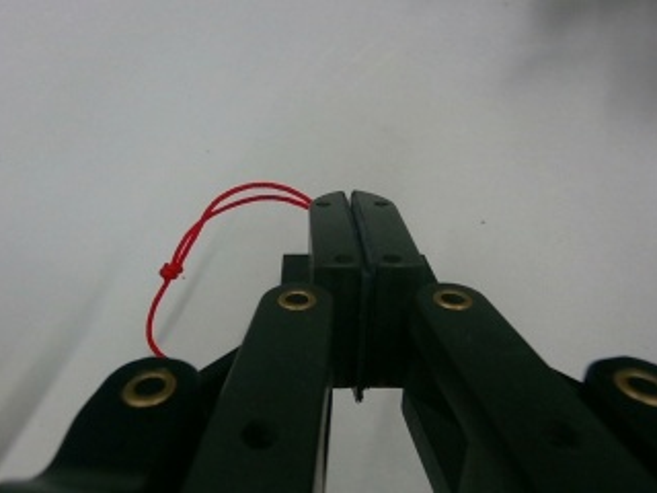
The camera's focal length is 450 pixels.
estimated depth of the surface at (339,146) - 7.4 inches
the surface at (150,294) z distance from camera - 6.2 inches
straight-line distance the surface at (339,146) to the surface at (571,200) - 3.6 inches
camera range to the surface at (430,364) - 2.8 inches
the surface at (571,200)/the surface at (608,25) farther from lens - the surface at (608,25)
